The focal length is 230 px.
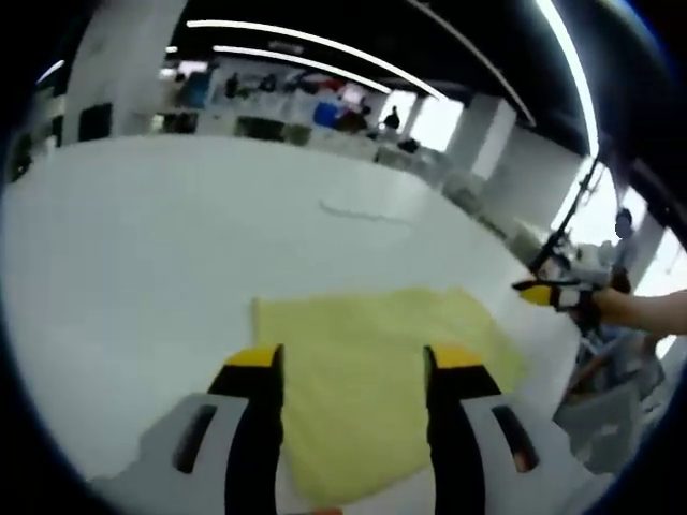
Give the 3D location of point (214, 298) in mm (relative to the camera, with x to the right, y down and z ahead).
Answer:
(-153, 53, 217)

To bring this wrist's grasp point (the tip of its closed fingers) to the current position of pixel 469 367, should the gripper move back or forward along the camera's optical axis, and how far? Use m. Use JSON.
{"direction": "back", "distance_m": 0.052}

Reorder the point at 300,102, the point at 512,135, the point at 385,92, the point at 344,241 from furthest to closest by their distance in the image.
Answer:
the point at 385,92, the point at 512,135, the point at 300,102, the point at 344,241

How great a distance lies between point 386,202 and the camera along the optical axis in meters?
0.67

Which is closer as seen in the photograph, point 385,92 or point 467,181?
point 467,181

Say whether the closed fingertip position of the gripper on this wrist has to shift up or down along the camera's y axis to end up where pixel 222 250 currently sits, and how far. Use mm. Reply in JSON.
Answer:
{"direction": "up", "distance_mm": 51}

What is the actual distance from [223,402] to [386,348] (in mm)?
208

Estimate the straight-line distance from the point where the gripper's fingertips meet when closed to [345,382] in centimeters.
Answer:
9.8

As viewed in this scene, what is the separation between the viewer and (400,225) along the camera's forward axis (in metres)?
0.56

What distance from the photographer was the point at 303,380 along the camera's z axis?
17.6 cm

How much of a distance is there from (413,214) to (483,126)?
4.22 meters

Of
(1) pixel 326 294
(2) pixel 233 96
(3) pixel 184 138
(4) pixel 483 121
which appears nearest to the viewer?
(1) pixel 326 294

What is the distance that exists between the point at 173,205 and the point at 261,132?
2.98 meters

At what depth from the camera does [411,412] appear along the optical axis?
0.18m

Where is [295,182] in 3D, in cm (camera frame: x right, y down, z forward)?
(-14.5, -17.6, 55.9)

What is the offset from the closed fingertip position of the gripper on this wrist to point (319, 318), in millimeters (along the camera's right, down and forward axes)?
(-34, 25, 122)

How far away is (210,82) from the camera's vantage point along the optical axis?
1306 millimetres

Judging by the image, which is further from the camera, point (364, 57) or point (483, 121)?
point (364, 57)

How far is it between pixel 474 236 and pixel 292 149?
78.1cm

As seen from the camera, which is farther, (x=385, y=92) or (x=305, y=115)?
(x=385, y=92)

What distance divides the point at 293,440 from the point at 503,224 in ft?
17.95

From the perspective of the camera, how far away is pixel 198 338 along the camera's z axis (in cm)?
17.2

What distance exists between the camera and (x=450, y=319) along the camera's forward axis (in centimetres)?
31.9

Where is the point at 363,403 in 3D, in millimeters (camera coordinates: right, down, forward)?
(10, 141, 176)

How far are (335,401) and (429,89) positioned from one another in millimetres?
6774

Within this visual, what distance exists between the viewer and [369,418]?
164 mm

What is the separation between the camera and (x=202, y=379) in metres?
0.14
